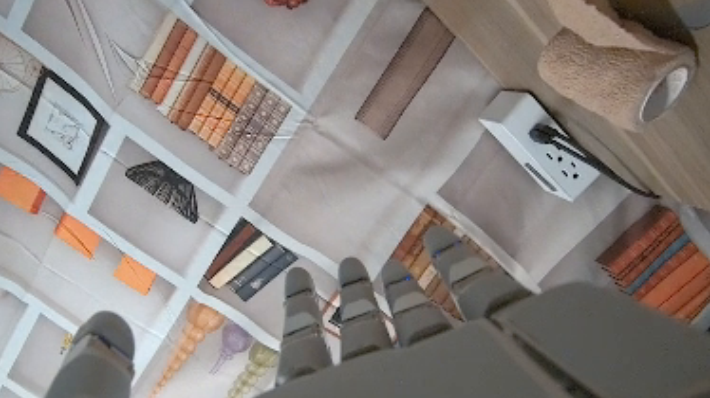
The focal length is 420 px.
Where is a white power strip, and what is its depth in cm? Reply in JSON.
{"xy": [513, 114], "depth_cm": 50.5}
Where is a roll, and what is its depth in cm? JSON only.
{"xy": [627, 82], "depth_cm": 26.4}
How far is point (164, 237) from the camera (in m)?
0.622
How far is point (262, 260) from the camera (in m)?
0.624
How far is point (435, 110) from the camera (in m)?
0.567
